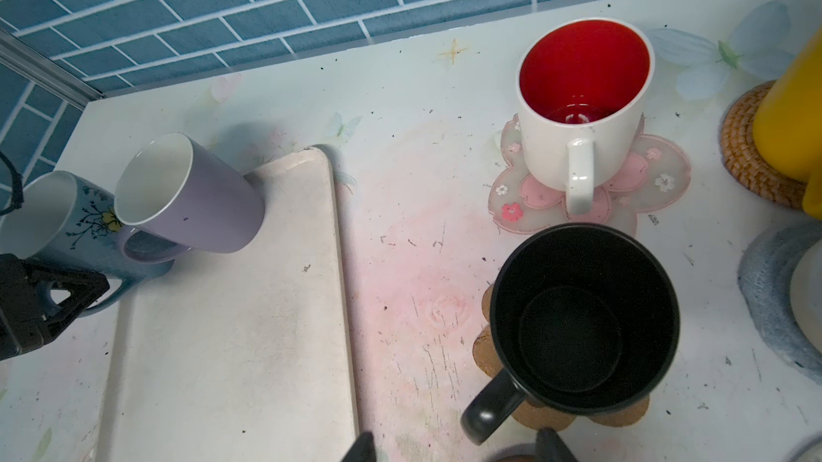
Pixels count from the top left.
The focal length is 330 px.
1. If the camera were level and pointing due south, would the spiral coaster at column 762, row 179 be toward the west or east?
West
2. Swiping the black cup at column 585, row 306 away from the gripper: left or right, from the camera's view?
Right
